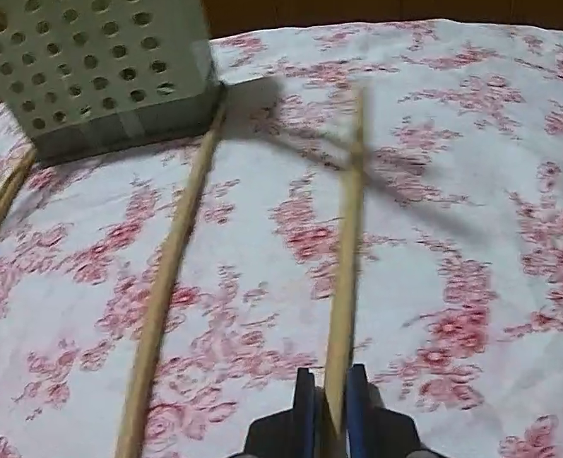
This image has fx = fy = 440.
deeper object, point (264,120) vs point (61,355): point (264,120)
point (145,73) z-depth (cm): 21.4
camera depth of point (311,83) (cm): 26.1
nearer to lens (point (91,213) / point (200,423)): point (200,423)
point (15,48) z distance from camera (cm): 19.3
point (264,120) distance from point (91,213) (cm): 10.6
